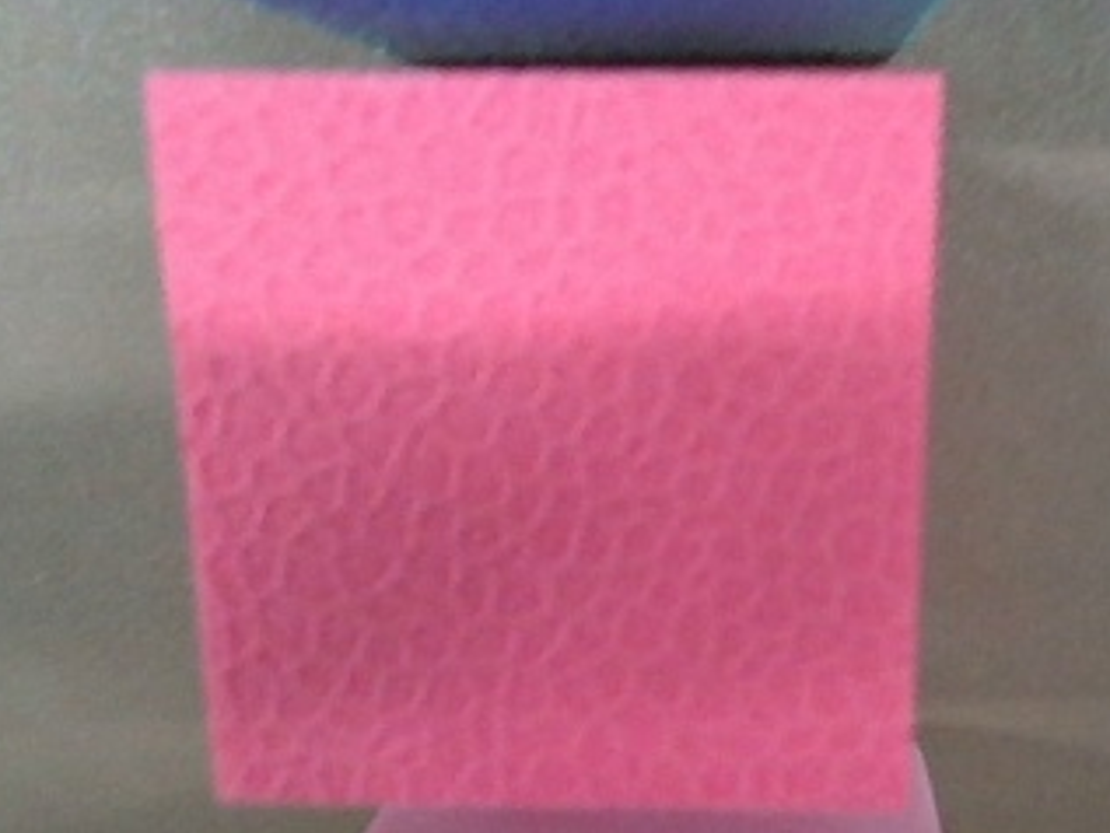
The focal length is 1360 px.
Do you know how wide the pink block at (551, 355) is? Give it in m. Digits only.
0.055
What's the depth of the pink block at (551, 355) in this frame? Give it in m. Digits only.
0.100
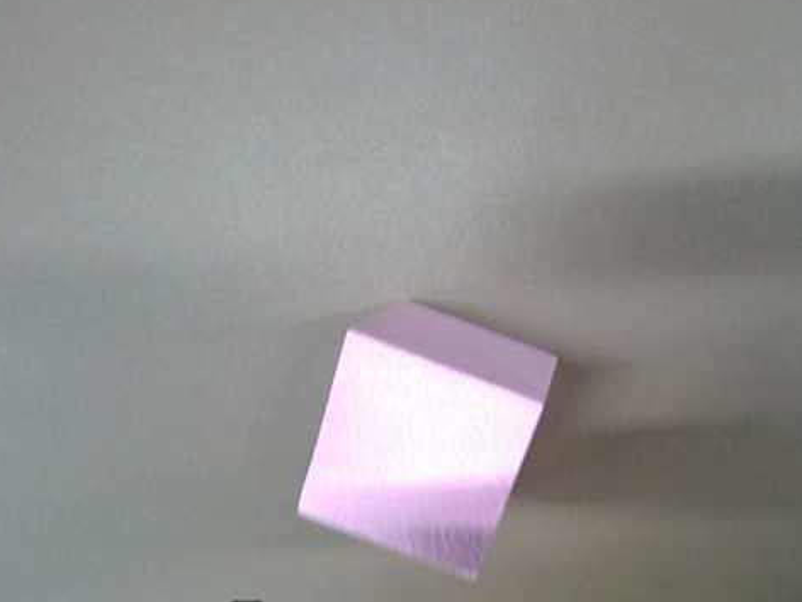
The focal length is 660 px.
Do you know how wide the purple block is? Give it in m. Digits only.
0.057
What's the depth of the purple block in this frame? Give it in m. Digits only.
0.183
